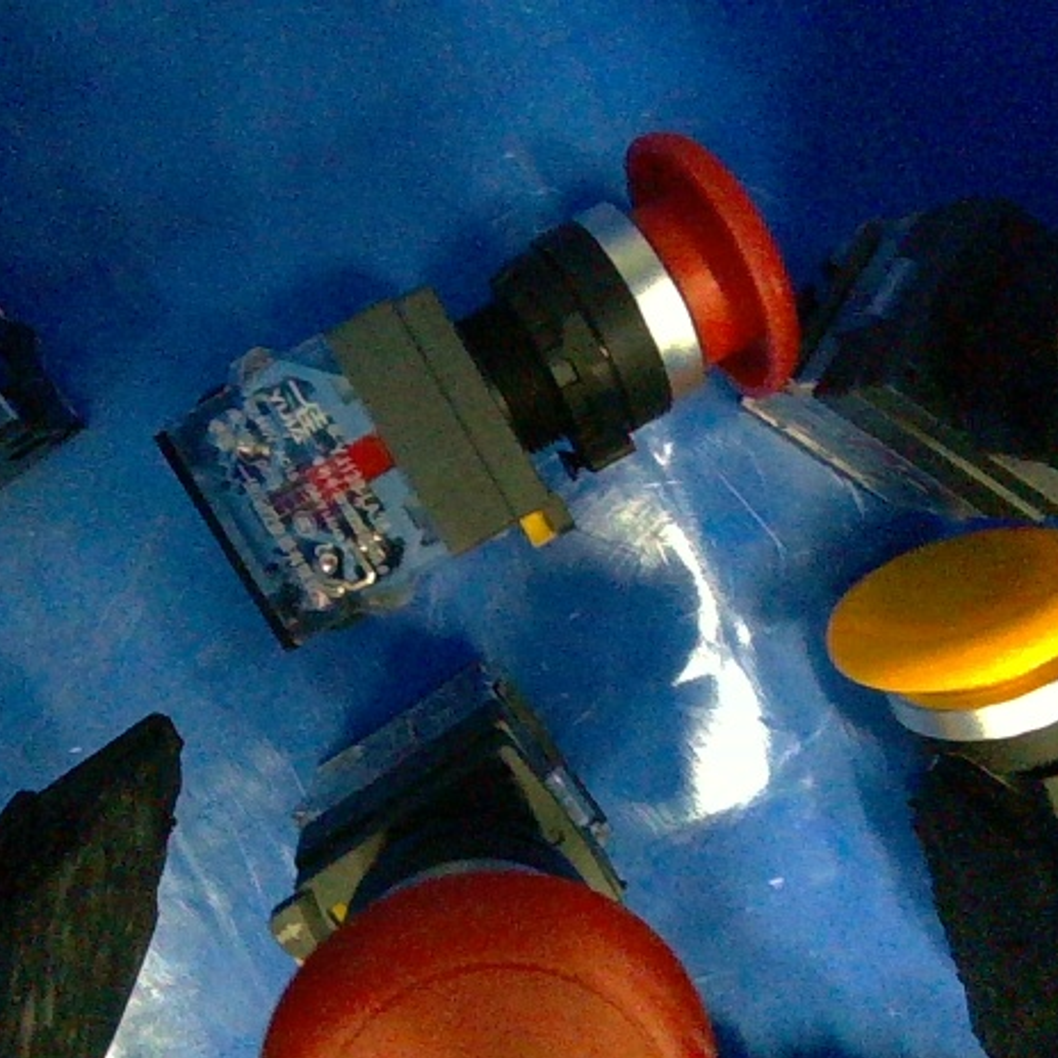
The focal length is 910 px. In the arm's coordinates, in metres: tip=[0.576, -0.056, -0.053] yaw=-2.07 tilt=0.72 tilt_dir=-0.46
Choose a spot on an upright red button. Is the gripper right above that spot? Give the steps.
Upright red button: at (498, 1006)
Spot straight below the gripper: (536, 751)
Error right in the picture ≈ -0.005 m
Error up in the picture ≈ -0.018 m
Picture right, in the arm's axes = (cos(yaw), sin(yaw)) = (cos(-2.07), sin(-2.07)) = (-0.479, -0.878)
Picture up, in the arm's axes = (-sin(yaw), cos(yaw)) = (0.878, -0.479)
Move = error right × picture right + error up × picture up = -0.005 × (-0.479, -0.878) + (-0.018) × (0.878, -0.479) = (-0.013, 0.013) m
Goal = tip + move = (0.576, -0.056) + (-0.013, 0.013) = (0.563, -0.043) m
Distance to move = √((-0.013)² + 0.013²) = 0.018 m
Lined up (within 0.02 m)? 0.018 < 0.02, so yes
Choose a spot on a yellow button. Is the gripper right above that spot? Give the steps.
Yellow button: at (979, 612)
Spot straight below the gripper: (536, 751)
Error right in the picture ≈ 0.060 m
Error up in the picture ≈ 0.020 m
Picture right, in the arm's axes = (cos(yaw), sin(yaw)) = (cos(-2.07), sin(-2.07)) = (-0.479, -0.878)
Picture up, in the arm's axes = (-sin(yaw), cos(yaw)) = (0.878, -0.479)
Move = error right × picture right + error up × picture up = 0.060 × (-0.479, -0.878) + 0.020 × (0.878, -0.479) = (-0.011, -0.062) m
Goal = tip + move = (0.576, -0.056) + (-0.011, -0.062) = (0.565, -0.118) m
Distance to move = √((-0.011)² + (-0.062)²) = 0.063 m
Lined up (within 0.02 m)? 0.063 ≥ 0.02, so no
